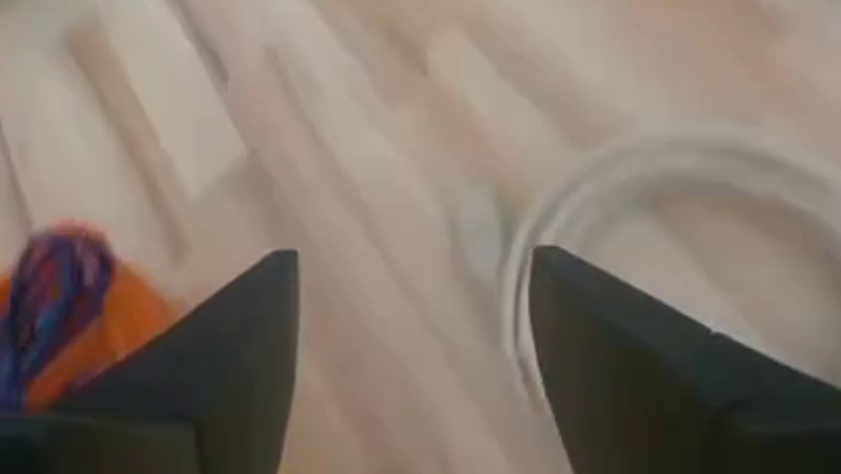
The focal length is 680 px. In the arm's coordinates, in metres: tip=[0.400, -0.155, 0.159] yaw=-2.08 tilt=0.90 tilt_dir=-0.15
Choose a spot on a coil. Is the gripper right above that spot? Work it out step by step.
Coil: at (737, 251)
Going straight down, the gripper lands at: (571, 399)
Gap right in the picture: about 0.064 m
Gap up in the picture: about 0.047 m
Picture right, in the arm's axes = (cos(yaw), sin(yaw)) = (cos(-2.08), sin(-2.08)) = (-0.487, -0.873)
Picture up, in the arm's axes = (-sin(yaw), cos(yaw)) = (0.873, -0.487)
Move = gap right * picture right + gap up * picture up = 0.064 * (-0.487, -0.873) + 0.047 * (0.873, -0.487) = (0.010, -0.079) m
Target = tip + move = (0.400, -0.155) + (0.010, -0.079) = (0.410, -0.234) m
Length of the move = sqrt(0.010^2 + (-0.079)^2) = 0.080 m
Lined up (within 0.02 m)? 0.080 >= 0.02, so no
